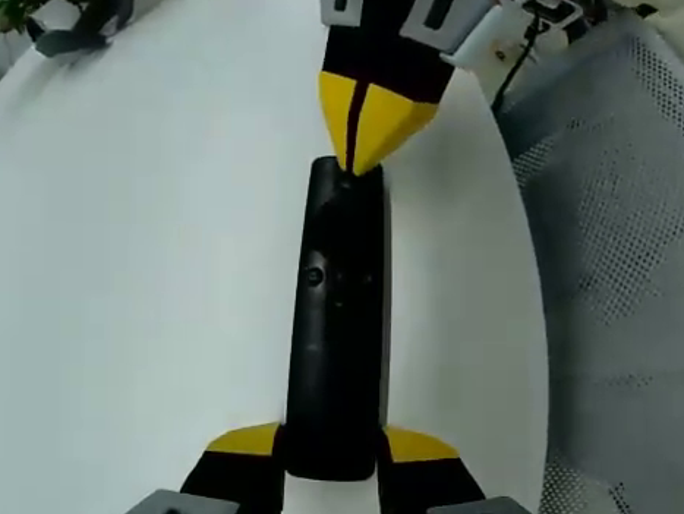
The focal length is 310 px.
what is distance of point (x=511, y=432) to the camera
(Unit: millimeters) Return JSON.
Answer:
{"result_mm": 122}
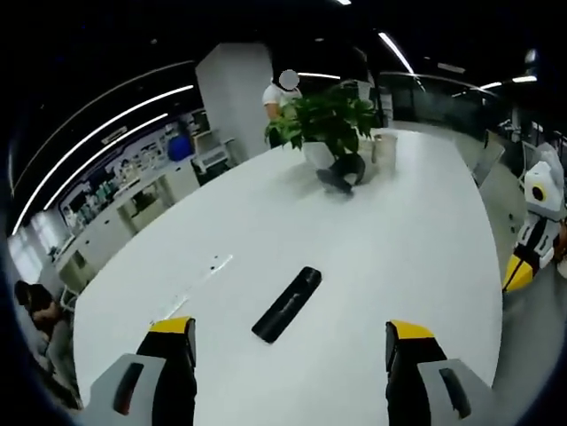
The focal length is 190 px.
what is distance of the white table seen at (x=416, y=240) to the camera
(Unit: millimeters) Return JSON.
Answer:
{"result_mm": 322}
